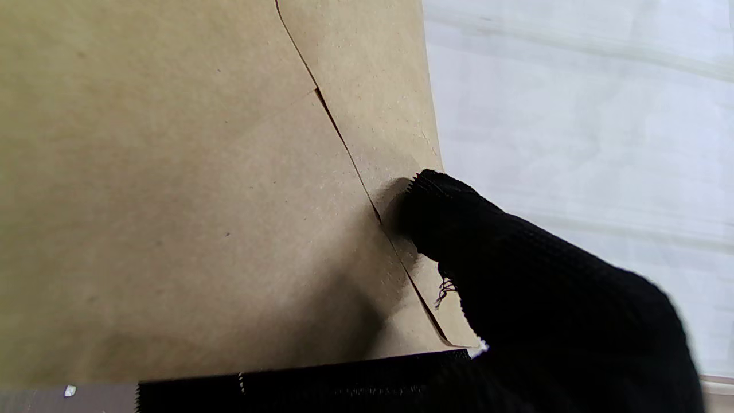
Length of the straight line joining the spot at pixel (567, 49) and the spot at pixel (663, 100), in mm? Return JSON.
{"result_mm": 213}
Work out how far the spot at pixel (647, 59) is from the camera's viewpoint. In mm, please. Return JSON.
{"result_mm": 616}
Range to the spot at pixel (567, 49), in mm? Return JSON.
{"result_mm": 602}
i need the depth for the spot at pixel (663, 100)
In mm, please. Return JSON.
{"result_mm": 601}
What's the camera's distance to the spot at pixel (522, 45), in mm? Return JSON.
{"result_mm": 595}
Find the real distance, not the image one, between the spot at pixel (553, 52) and the spot at pixel (522, 45). In mm, please. Return JSON.
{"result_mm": 63}
